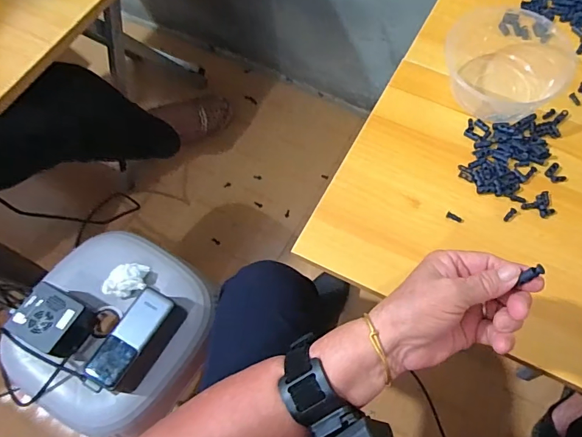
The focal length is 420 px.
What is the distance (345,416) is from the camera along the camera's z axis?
283mm

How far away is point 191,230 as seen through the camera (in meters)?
0.96

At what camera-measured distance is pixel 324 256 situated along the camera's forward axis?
42.0cm

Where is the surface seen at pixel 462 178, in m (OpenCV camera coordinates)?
(0.189, -0.043, 0.441)

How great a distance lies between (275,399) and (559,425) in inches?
25.74

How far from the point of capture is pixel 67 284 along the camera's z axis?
0.63m

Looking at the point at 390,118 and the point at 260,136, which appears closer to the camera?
the point at 390,118

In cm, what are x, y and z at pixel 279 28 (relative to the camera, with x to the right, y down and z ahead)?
(-2.1, -45.7, 106.7)

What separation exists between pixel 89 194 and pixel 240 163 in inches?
13.86

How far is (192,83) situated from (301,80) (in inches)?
11.08

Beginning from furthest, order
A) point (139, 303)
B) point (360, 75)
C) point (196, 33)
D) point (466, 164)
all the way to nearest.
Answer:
point (196, 33) → point (360, 75) → point (139, 303) → point (466, 164)

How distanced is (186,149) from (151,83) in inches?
8.79

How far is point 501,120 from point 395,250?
20.9cm

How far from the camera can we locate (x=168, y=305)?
574 mm

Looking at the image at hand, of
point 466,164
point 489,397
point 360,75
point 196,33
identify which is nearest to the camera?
point 466,164

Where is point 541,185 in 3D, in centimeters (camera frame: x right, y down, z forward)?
(27.1, -3.5, 42.4)

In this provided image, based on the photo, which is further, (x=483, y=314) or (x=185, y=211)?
(x=185, y=211)

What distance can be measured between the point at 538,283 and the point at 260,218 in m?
0.77

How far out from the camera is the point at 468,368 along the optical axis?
2.493 feet

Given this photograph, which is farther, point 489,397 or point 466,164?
point 489,397

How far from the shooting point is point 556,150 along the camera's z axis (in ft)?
1.45

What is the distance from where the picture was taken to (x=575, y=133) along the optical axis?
1.467 ft

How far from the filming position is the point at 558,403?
2.253ft
